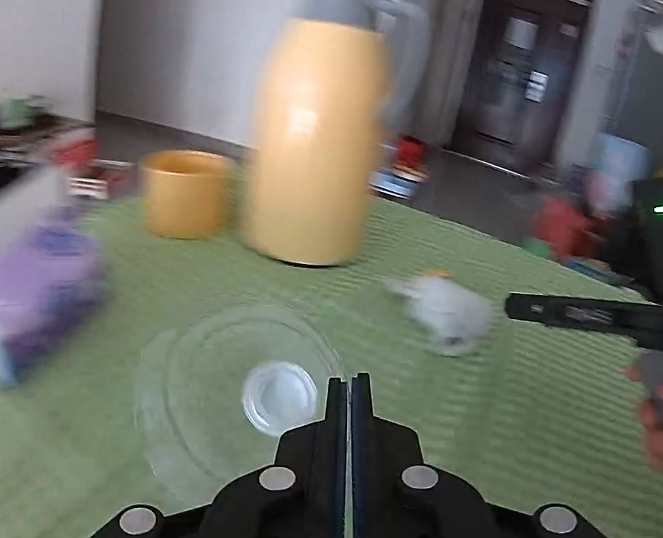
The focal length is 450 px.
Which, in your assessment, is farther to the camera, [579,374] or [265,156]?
[265,156]

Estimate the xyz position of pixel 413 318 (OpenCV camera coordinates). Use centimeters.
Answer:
(7.1, 4.3, 38.1)

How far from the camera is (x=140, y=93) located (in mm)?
3384

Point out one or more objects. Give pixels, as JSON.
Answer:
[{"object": "clear plastic cup", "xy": [235, 398]}]

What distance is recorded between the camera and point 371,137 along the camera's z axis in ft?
1.270

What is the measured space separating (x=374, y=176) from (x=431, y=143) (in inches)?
167.13

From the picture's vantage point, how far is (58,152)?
1952 millimetres

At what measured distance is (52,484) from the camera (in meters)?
0.183

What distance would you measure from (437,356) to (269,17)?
2.972m

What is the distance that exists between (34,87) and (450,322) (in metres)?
2.513

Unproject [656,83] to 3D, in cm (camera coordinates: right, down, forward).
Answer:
(209.1, -122.8, 216.0)

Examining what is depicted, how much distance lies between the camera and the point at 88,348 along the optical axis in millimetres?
277

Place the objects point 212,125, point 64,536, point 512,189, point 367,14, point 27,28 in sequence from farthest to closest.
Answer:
point 512,189 → point 212,125 → point 27,28 → point 367,14 → point 64,536

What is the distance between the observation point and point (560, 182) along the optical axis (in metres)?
3.744

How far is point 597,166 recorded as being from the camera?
7.731 ft

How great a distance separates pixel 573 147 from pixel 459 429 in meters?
4.737

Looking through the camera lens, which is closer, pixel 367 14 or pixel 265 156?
pixel 367 14

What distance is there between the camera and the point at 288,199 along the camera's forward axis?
405mm
